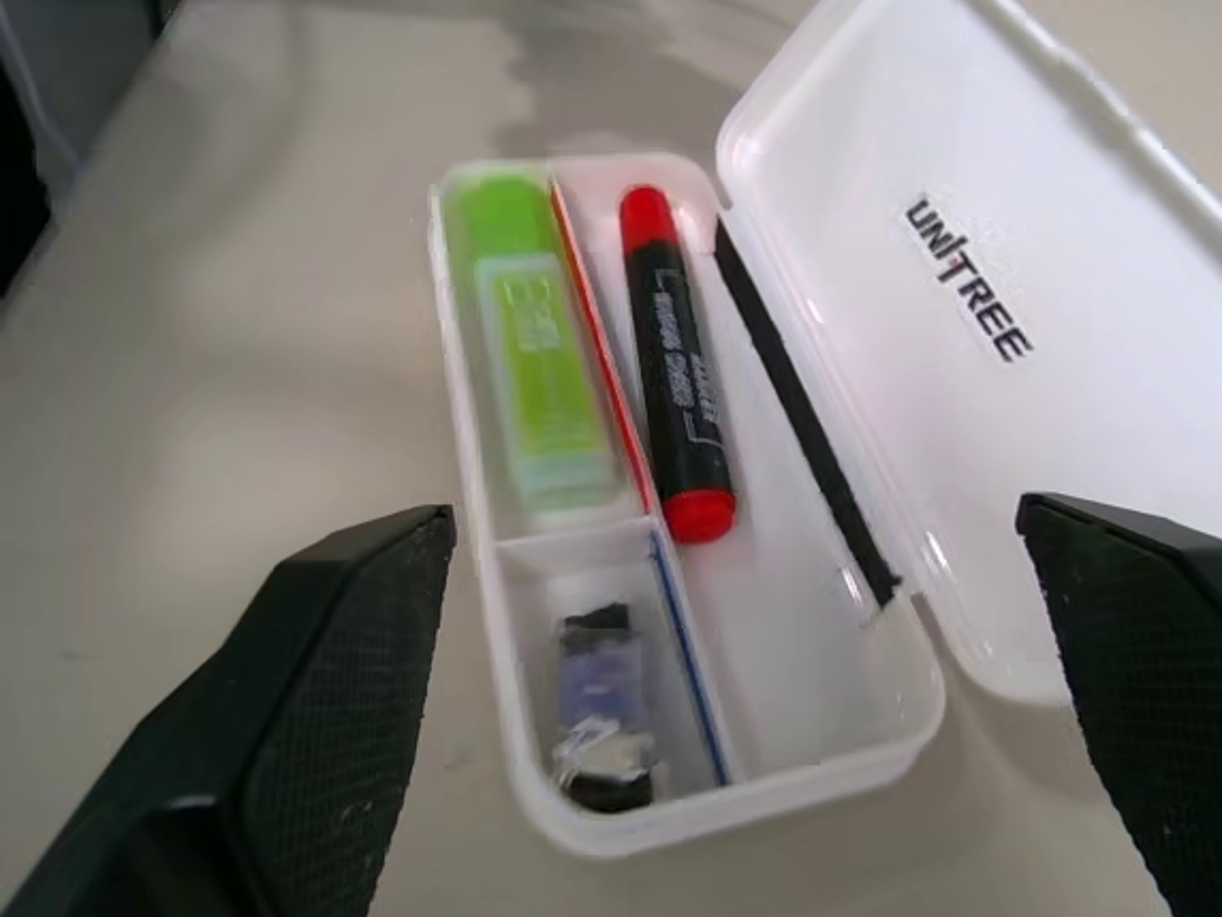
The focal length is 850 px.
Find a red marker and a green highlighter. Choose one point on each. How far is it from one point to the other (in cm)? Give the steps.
Red marker: at (691, 469), depth ≈ 19.4 cm
Green highlighter: at (562, 467), depth ≈ 20.0 cm
Offset across the image ≈ 3.0 cm
Depth offset = 20.0 - 19.4 = 0.6 cm
Total distance = sqrt(offset across the image^2 + depth offset^2) = sqrt(3.0^2 + 0.6^2) = 3.1 cm
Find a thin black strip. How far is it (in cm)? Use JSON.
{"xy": [881, 576], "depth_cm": 19.5}
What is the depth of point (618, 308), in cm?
24.7
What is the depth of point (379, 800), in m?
0.075
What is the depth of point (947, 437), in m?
0.189
